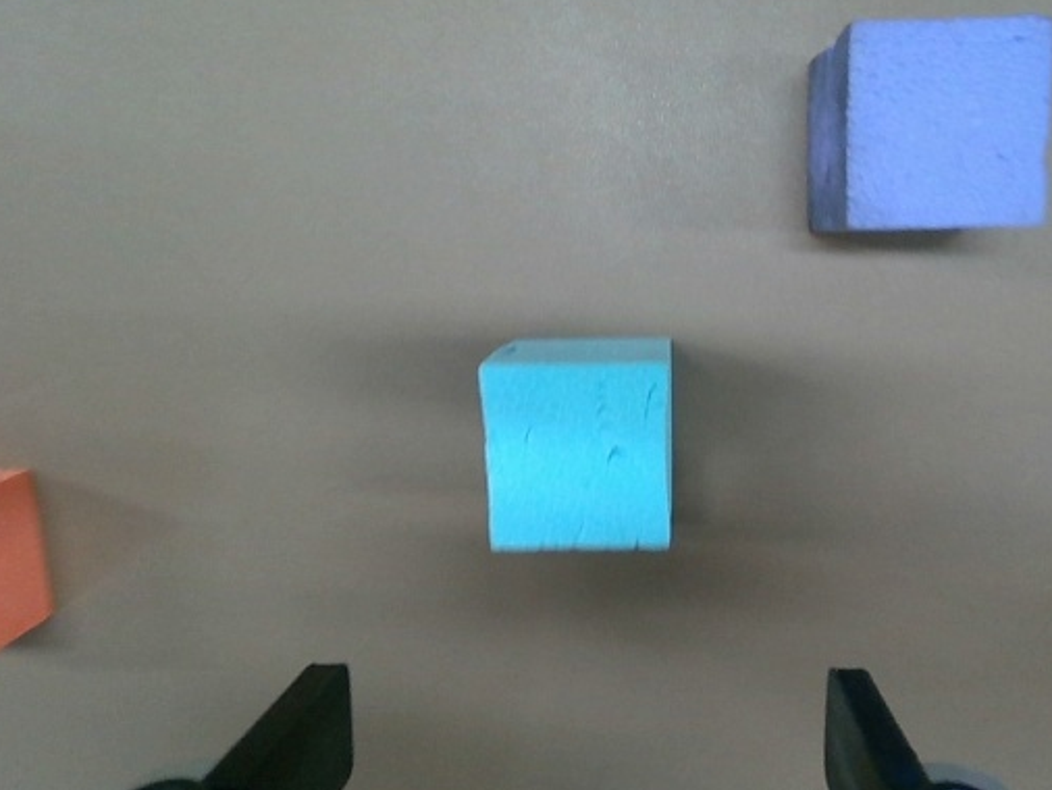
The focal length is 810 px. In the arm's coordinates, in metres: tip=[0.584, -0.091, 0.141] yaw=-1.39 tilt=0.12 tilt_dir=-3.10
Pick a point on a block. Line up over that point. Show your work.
Block: pixel (576, 443)
Where the gripper would land: (614, 518)
Offset right in the picture ≈ -0.011 m
Offset up in the picture ≈ 0.024 m
Picture right, in the arm's axes = (cos(yaw), sin(yaw)) = (cos(-1.39), sin(-1.39)) = (0.180, -0.984)
Picture up, in the arm's axes = (-sin(yaw), cos(yaw)) = (0.984, 0.180)
Move = offset right × picture right + offset up × picture up = -0.011 × (0.180, -0.984) + 0.024 × (0.984, 0.180) = (0.022, 0.015) m
Goal = tip + move = (0.584, -0.091) + (0.022, 0.015) = (0.606, -0.076) m
Distance to move = √(0.022² + 0.015²) = 0.027 m
Lined up before moving (within 0.02 m)? 0.027 ≥ 0.02, so no
